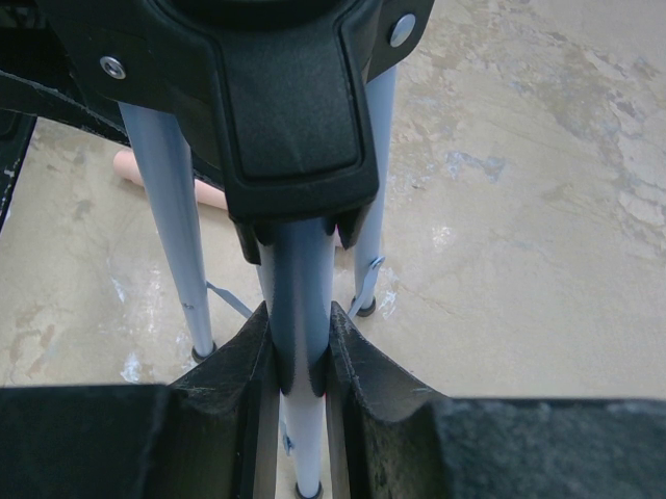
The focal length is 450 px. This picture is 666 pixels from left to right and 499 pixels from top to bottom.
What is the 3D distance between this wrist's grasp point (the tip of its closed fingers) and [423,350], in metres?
0.24

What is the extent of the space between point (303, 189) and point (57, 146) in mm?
454

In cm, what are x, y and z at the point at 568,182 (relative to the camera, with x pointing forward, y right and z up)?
(44.1, 22.3, 6.4)

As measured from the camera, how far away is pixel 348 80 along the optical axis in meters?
0.08

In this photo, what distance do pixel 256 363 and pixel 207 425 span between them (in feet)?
0.17

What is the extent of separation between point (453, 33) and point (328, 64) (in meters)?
0.51

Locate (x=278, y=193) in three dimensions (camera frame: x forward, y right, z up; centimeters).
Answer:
(7.3, -0.9, 0.9)

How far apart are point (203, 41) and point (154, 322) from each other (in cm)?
32.7

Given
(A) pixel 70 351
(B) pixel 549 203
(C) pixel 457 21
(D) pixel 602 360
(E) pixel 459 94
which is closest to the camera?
(A) pixel 70 351

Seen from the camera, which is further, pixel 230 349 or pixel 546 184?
pixel 546 184

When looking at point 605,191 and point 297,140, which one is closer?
point 297,140

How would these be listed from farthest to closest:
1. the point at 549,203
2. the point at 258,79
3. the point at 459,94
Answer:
the point at 459,94, the point at 549,203, the point at 258,79

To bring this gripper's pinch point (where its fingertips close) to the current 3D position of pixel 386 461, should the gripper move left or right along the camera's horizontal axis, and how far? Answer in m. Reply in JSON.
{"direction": "right", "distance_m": 0.017}

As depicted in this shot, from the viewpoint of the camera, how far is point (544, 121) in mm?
472

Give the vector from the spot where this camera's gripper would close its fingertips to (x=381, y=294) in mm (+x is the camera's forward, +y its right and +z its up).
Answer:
(235, 51, -10)

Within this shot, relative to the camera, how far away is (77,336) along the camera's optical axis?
35.2cm

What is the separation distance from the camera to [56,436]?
3.0 centimetres

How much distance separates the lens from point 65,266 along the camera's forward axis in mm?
376

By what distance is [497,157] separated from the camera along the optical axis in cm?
44.9

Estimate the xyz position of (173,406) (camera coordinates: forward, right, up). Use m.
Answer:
(0.036, -0.013, -0.013)

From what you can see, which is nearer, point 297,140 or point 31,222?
point 297,140

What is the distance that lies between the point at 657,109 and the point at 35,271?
0.62 metres

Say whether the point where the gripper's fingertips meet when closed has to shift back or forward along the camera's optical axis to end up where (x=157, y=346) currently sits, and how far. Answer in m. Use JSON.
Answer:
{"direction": "forward", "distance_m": 0.204}

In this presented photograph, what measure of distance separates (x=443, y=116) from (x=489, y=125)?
0.05 m

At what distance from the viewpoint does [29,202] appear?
40.1cm

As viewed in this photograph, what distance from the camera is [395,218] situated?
1.357ft

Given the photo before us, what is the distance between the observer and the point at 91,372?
340 millimetres
